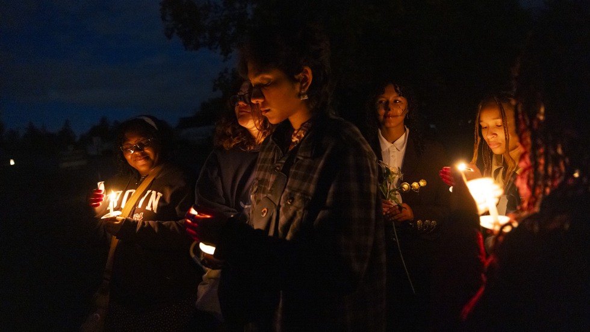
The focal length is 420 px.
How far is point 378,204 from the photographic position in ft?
5.12

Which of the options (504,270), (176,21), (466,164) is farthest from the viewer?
(176,21)

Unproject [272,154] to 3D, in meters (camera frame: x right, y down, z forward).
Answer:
(-0.10, -0.05, 1.79)

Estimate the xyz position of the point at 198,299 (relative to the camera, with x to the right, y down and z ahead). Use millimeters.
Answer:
(-523, 728, 2262)

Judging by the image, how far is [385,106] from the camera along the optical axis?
3414 mm

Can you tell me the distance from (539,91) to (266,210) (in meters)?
0.98

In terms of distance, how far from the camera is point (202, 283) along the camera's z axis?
7.66 ft

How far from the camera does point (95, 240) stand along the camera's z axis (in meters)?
3.08

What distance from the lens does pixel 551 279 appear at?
1.20 meters

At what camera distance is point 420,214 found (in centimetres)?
309

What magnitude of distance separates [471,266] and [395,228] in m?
2.27

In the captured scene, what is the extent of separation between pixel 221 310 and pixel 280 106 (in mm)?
869

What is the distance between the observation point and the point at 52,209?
13234 mm

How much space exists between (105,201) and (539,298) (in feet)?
8.63

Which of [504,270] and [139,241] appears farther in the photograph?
[139,241]

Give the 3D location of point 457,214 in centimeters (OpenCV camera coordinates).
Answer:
(82, 25, 209)

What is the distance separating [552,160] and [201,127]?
67.9m

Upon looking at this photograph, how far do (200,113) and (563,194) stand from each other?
74.2 meters

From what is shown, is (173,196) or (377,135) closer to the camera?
(173,196)

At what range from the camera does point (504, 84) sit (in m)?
2.54

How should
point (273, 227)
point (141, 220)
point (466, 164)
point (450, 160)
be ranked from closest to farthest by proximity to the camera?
point (273, 227) → point (466, 164) → point (141, 220) → point (450, 160)

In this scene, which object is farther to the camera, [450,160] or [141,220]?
[450,160]

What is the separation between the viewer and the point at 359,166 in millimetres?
1424
